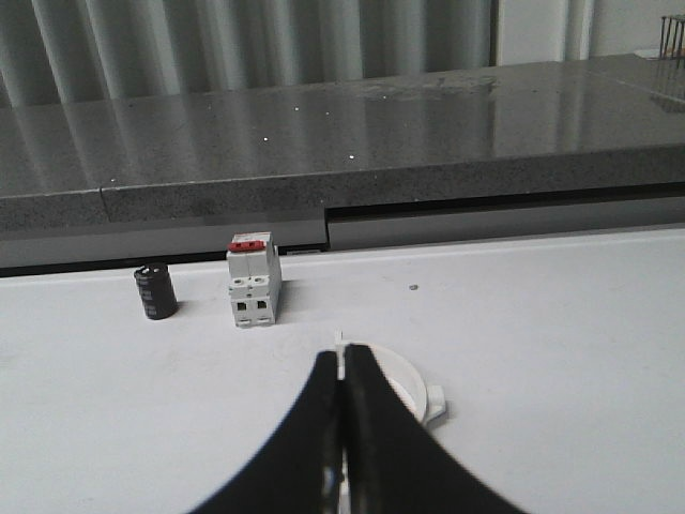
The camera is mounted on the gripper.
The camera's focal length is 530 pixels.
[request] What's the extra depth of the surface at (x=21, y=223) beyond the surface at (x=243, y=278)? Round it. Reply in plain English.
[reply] Approximately 10 centimetres.
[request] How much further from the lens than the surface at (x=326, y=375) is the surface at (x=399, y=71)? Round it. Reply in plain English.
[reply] Roughly 96 centimetres farther from the camera.
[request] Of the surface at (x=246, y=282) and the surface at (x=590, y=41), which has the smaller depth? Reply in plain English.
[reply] The surface at (x=246, y=282) is in front.
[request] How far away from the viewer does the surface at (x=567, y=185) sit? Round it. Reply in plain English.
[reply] It's about 56 centimetres away.
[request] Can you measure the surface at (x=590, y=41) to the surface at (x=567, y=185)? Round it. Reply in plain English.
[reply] approx 65 centimetres
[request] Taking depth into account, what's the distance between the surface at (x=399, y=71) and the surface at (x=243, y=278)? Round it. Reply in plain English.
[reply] Estimated: 73 centimetres.
